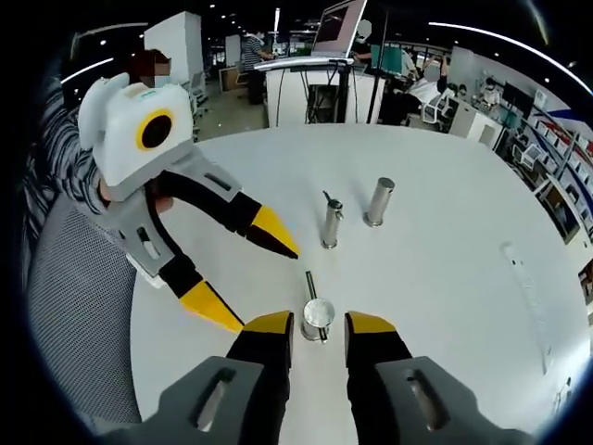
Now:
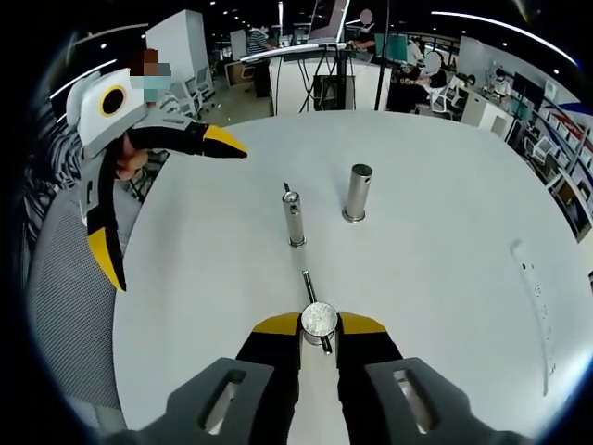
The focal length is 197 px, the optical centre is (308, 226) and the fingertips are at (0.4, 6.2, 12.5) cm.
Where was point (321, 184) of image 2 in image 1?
[340, 192]
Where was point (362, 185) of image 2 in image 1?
[386, 195]
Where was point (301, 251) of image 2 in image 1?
[331, 253]
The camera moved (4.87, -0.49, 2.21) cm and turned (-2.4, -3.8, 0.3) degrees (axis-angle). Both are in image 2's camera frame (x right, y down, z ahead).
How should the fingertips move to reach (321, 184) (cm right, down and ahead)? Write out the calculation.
In image 1: (340, 192)
Lens distortion: small
With the camera's turn undone = (340, 192) rotated by (2.4, 3.8, -0.3) degrees = (354, 183)
Disparity in x = 354 - 321 = 33 px
Pixels from centre = 354 - 308 = 46 px
Depth = (focal length * move right - pixels from centre * move ahead) / disparity = (197 * 4.87 - 46 * 2.21) / 33 = (959.39 - 101.66) / 33 = 857.73 / 33 = 26.0 cm
Right of the camera = (x - centre x) * depth / focal length = (321 - 308) * 26.0 / 197 = 1.7 cm
Down from the camera = (y - centre y) * depth / focal length = (184 - 226) * 26.0 / 197 = -5.5 cm
Offset = (right, down, depth) - fingertips = (1.7, -5.5, 26.0) - (0.4, 6.2, 12.5) = (1.3, -11.7, 13.5) cm
Between the fingers? no
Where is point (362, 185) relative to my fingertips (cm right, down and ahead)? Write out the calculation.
In image 1: (386, 195)
Lens distortion: too large to triangulate
Depth ~ 17.5 cm
Right of the camera ~ 5.0 cm
Down from the camera ~ -3.8 cm
Offset = (right, down, depth) - fingertips = (5.0, -3.8, 17.5) - (0.4, 6.2, 12.5) = (4.6, -10.0, 5.0) cm
Between the fingers? no
